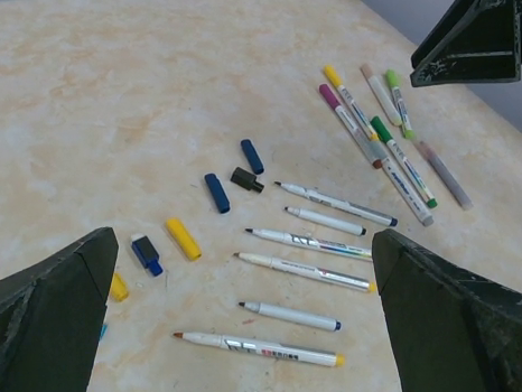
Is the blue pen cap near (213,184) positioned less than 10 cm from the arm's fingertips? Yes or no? No
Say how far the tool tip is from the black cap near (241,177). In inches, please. Distance is 11 in.
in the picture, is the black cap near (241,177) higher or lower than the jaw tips The black cap near (241,177) is higher in the picture.
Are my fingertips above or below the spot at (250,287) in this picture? In the picture, the fingertips are above the spot at (250,287).
